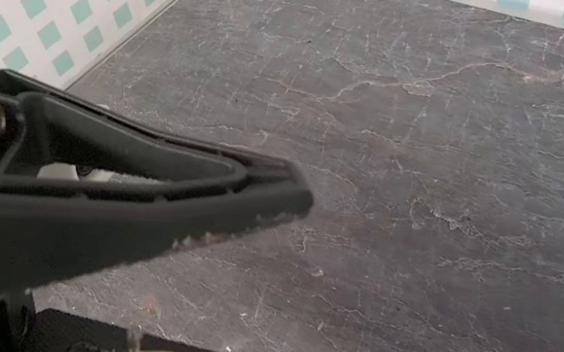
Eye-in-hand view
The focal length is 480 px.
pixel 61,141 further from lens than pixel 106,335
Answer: Nope.
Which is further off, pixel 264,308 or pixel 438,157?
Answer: Pixel 438,157.
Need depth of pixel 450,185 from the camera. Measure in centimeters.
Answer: 45.3 centimetres.
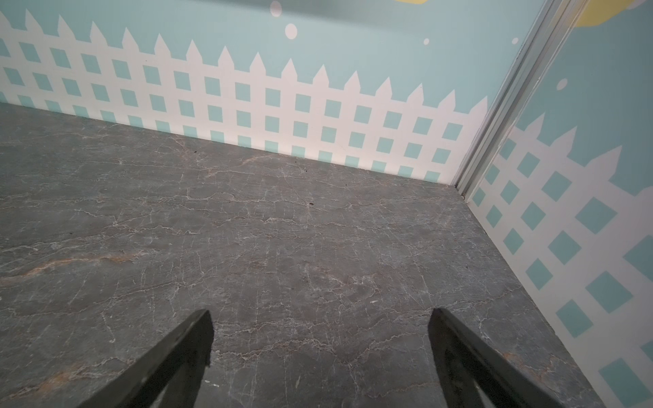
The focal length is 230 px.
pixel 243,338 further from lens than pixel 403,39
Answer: Nope.
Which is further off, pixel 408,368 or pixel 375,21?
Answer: Pixel 375,21.
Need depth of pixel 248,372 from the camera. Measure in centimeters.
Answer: 17.5 centimetres.
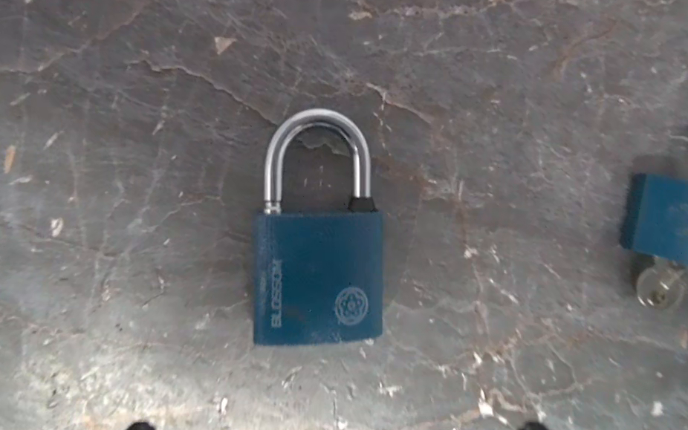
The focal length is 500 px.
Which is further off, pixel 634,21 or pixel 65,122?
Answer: Pixel 634,21.
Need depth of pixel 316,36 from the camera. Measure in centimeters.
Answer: 14.8 centimetres.
